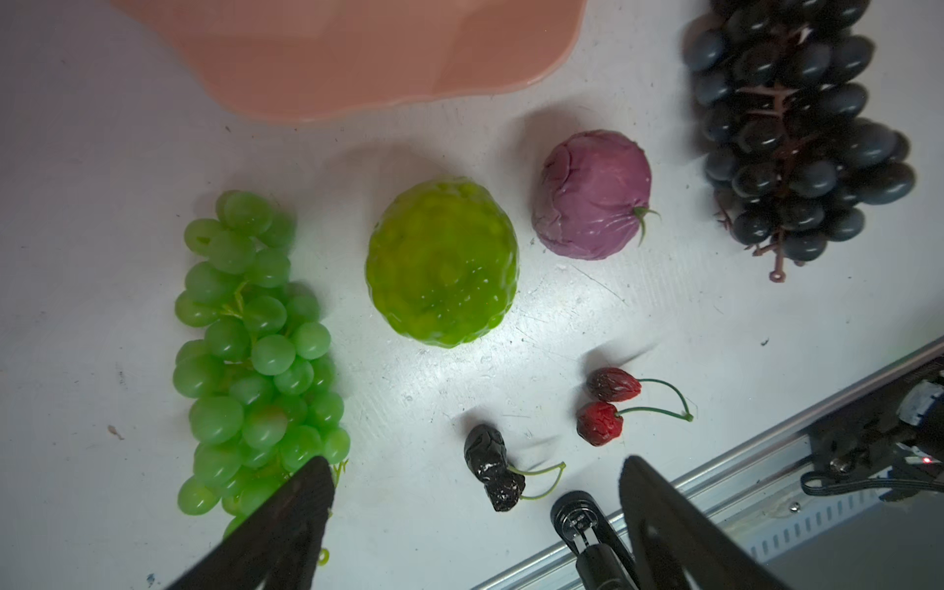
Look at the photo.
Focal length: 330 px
Suppose each object is pasted where the other one was. Is the mauve ball @ (598, 175) now to the left or right of the lime-green ball @ (444, 244)?
Answer:
left
With pixel x growing to the right, is the x of the mauve ball @ (598, 175) minus the x of the lime-green ball @ (444, 244) positive or negative?
Answer:
positive
